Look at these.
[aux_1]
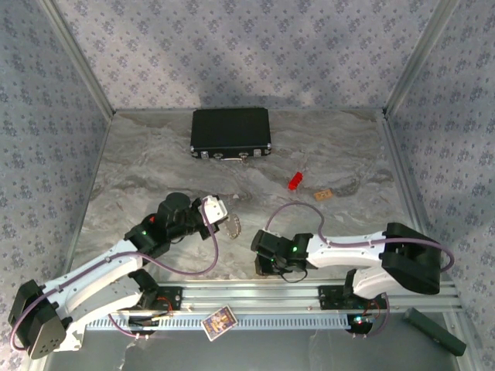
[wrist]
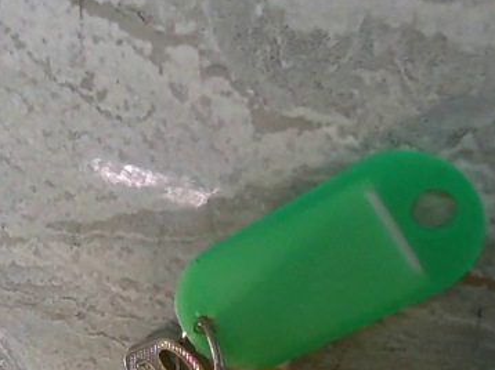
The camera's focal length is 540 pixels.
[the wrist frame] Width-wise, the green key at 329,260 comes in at two centimetres.
